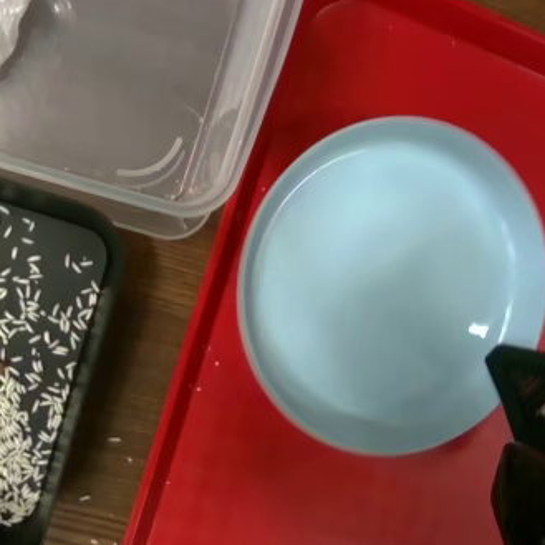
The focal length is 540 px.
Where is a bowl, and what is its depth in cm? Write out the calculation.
Pixel: (396, 260)
Edge pixels: (300, 427), (483, 140)
Span in the image = sqrt((483 - 300)^2 + (427 - 140)^2) = 340 px
Physical span: about 18.7 cm
Distance = focal length * physical span / span in the image = 540 * 18.7 / 340 = 29.7 cm
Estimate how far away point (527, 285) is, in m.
0.313
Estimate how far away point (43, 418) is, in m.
0.284
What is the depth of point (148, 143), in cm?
28.3
